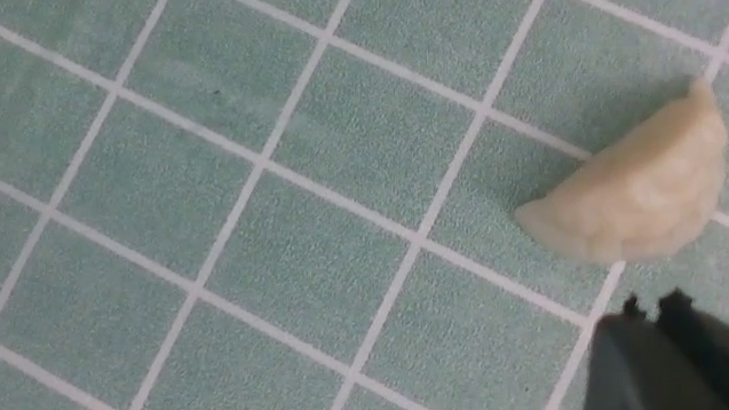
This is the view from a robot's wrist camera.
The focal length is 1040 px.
The span of the dumpling located at (627, 211) from edge to edge is 3.1 cm.
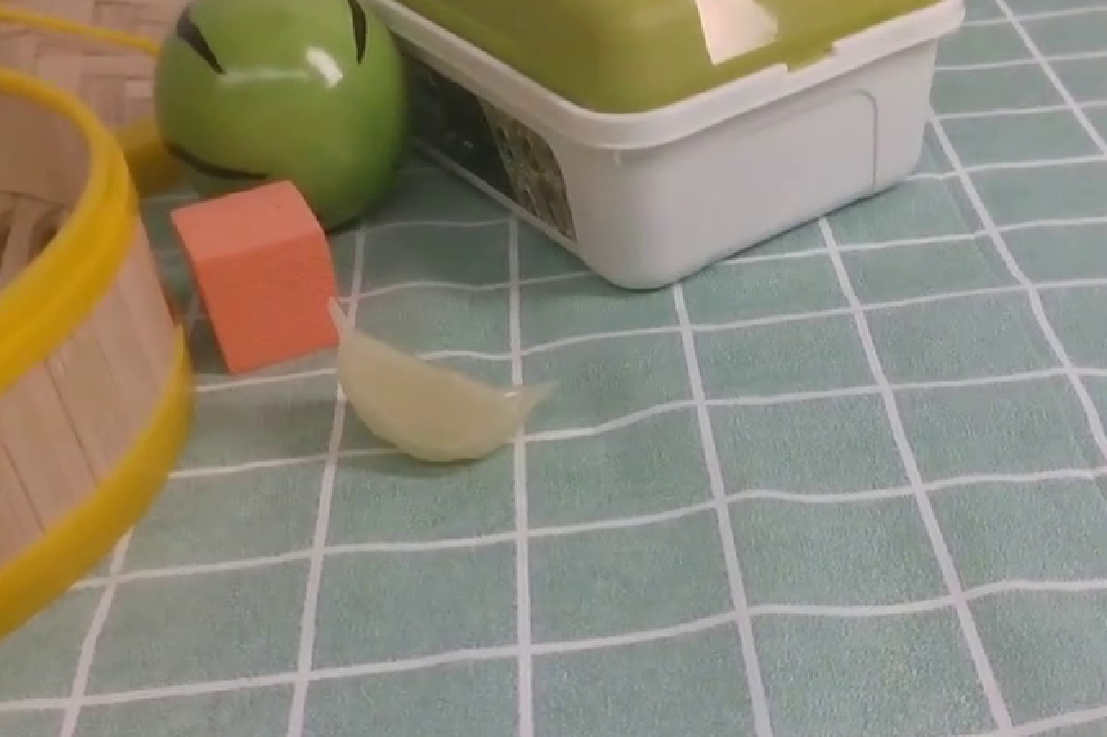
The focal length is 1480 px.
The span of the orange cube from edge to edge is 3.6 cm.
